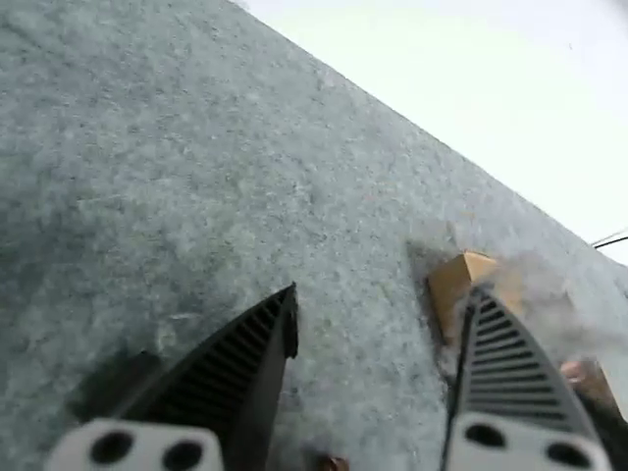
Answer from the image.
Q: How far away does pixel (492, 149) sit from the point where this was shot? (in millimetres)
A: I'd say 532 mm.
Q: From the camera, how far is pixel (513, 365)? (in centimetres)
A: Pixel (513, 365) sits about 9.1 cm away.
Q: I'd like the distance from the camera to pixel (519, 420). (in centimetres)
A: 7.7 cm from the camera.
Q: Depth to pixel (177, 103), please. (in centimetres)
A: I'd say 28.9 cm.
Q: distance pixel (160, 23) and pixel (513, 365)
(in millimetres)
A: Around 331 mm.
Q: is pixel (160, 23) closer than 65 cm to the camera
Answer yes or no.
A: Yes
